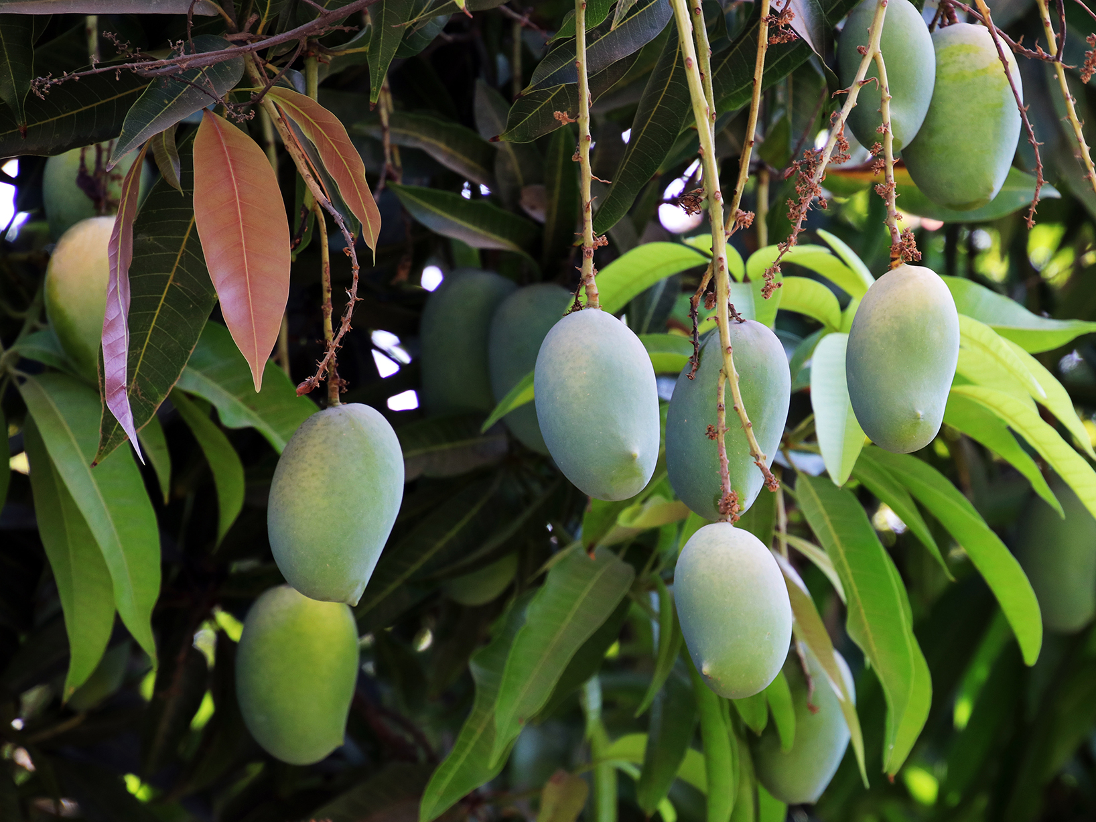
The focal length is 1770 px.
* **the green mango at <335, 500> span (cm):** 10.9
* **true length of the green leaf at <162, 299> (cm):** 19.9
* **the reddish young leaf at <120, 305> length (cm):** 17.6
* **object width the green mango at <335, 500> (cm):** 6.9
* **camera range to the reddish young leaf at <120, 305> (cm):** 98.9
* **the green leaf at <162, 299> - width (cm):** 5.1
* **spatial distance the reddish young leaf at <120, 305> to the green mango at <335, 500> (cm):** 16.7
